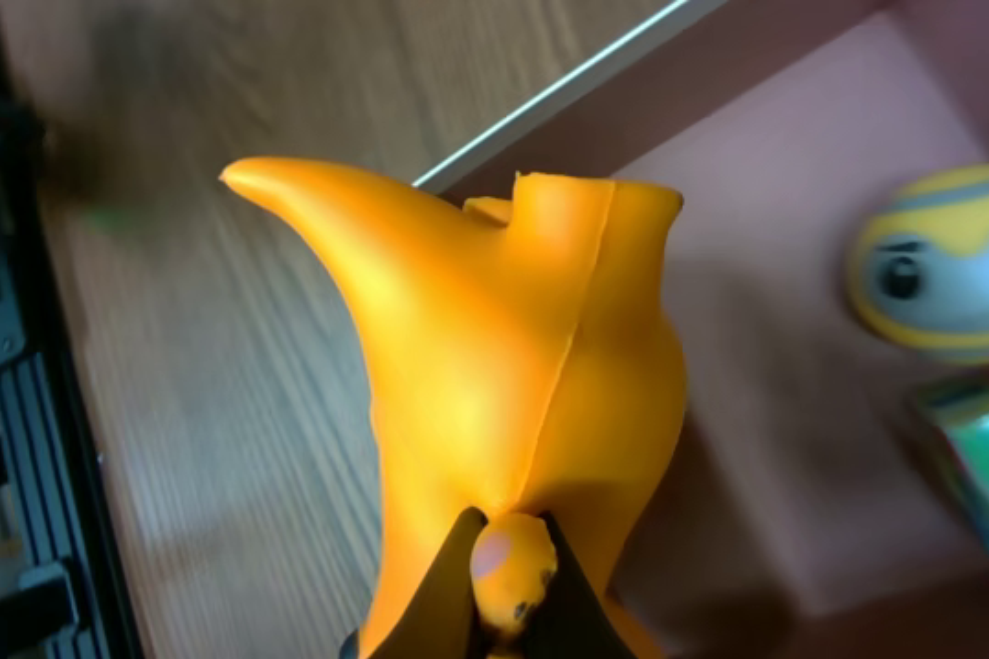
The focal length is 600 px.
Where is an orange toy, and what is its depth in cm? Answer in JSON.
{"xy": [500, 290], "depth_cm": 9.3}
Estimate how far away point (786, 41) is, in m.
0.20
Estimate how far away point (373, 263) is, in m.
0.10
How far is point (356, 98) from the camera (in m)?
0.30
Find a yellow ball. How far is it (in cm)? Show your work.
Location: (969, 274)
Edge pixels: (969, 167), (969, 362)
Size in pixels = 362 − 167 = 195 px
True size ≈ 5.3 cm
Depth = focal length × true size ÷ size in pixels = 600 × 5.3 ÷ 195 = 16.3 cm
